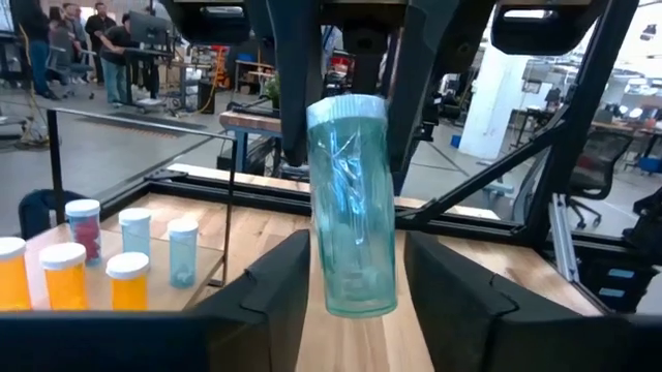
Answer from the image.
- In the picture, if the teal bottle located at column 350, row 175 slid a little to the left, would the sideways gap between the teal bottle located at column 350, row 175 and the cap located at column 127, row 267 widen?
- No
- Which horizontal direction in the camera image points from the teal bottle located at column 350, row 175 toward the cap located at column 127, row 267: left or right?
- Left
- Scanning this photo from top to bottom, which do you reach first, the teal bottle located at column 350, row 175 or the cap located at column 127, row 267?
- The teal bottle
